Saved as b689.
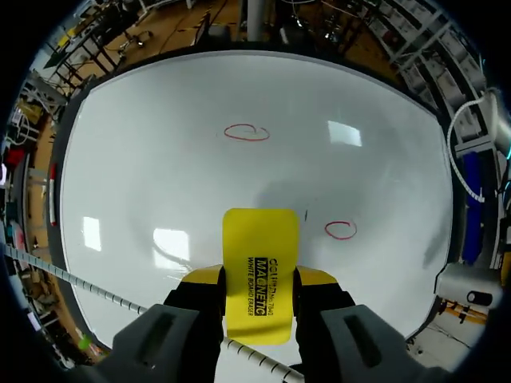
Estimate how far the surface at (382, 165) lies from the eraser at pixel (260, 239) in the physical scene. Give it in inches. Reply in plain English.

The Euclidean distance from the eraser at pixel (260, 239) to the surface at (382, 165) measures 8.1 inches.

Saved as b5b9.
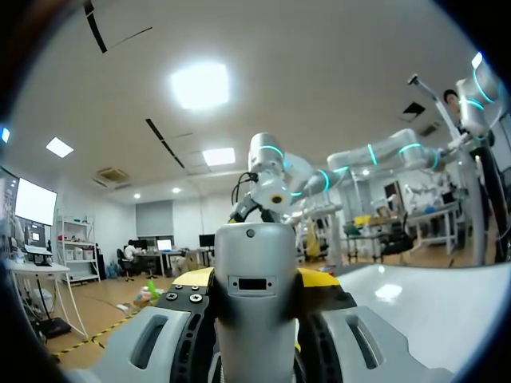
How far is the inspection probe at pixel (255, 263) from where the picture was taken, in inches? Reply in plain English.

In camera coordinates, the inspection probe at pixel (255, 263) has a depth of 3.1 inches.

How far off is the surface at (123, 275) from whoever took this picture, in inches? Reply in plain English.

The camera sees the surface at (123, 275) at a depth of 128.6 inches.

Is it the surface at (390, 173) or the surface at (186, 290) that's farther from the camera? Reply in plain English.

In terms of distance to the camera, between the surface at (390, 173) and the surface at (186, 290) the larger belongs to the surface at (390, 173).

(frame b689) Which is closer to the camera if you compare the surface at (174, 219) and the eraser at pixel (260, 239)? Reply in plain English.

Comparing the surface at (174, 219) with the eraser at pixel (260, 239), the nearer to the camera is the eraser at pixel (260, 239).

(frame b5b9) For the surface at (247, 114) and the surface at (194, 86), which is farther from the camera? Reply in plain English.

Looking at the surface at (247, 114) and the surface at (194, 86), the one further back is the surface at (247, 114).

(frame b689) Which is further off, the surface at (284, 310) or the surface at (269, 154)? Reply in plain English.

Given the surface at (284, 310) and the surface at (269, 154), the farther one from the lens is the surface at (269, 154).

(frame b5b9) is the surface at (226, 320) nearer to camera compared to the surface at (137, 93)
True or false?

True

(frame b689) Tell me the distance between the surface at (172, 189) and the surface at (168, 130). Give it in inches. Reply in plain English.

A string stretched from the surface at (172, 189) to the surface at (168, 130) would measure 2.9 inches.

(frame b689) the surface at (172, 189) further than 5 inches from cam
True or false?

True

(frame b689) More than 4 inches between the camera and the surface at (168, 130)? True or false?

True

